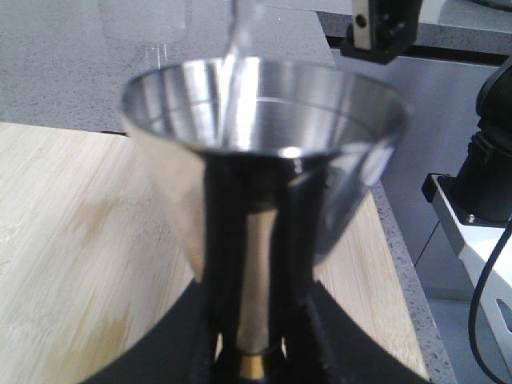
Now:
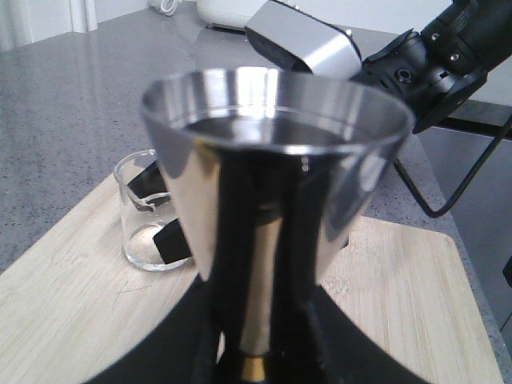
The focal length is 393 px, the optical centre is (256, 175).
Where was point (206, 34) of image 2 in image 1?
out of view
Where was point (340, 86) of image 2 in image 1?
moved
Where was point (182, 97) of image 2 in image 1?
moved
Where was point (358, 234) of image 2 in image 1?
hidden
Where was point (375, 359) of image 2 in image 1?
on the gripper
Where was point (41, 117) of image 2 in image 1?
out of view
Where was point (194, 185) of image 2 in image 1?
moved
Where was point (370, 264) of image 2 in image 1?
hidden
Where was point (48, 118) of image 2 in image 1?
out of view
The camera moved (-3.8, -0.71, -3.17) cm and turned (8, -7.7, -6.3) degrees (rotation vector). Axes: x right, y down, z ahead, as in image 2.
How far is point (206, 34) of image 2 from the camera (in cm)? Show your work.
Same point in image 1: out of view, so can't triangulate
Depth by eye ≈ 90.0 cm
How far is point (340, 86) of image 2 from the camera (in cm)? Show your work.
Same point in image 1: it moved, so can't triangulate
Depth by eye ≈ 11.6 cm
